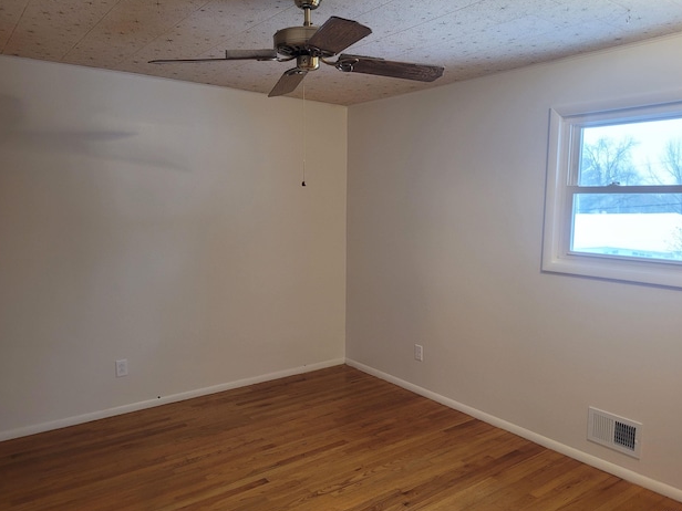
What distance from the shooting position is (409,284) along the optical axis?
4.04m

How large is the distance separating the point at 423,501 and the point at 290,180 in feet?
8.71

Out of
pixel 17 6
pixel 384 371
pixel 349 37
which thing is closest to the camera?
pixel 349 37

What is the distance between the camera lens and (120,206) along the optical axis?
345cm

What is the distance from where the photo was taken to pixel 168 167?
3.63m

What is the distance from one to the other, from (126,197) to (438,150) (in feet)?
7.36

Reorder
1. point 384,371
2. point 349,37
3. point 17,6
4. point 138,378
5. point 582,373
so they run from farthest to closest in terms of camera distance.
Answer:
1. point 384,371
2. point 138,378
3. point 582,373
4. point 17,6
5. point 349,37

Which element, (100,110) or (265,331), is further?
(265,331)

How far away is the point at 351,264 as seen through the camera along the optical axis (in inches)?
181

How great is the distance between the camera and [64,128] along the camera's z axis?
323 centimetres

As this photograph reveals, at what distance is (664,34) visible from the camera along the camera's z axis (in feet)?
8.13

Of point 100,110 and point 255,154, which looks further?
point 255,154

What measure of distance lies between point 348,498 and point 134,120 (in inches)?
109

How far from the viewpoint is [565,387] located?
9.94 feet

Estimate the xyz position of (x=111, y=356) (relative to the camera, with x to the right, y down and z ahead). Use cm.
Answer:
(-160, 70, 350)

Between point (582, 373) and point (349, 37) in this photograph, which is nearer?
point (349, 37)

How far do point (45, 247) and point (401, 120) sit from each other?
2681 mm

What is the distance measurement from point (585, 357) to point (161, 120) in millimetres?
3180

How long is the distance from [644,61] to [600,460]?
7.19ft

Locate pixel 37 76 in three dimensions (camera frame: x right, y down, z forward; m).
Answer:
(-1.87, -1.10, 3.10)

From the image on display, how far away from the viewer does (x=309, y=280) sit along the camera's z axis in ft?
14.6

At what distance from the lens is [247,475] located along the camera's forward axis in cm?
279

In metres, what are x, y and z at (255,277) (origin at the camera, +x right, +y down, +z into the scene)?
(-0.70, 0.18, 4.10)
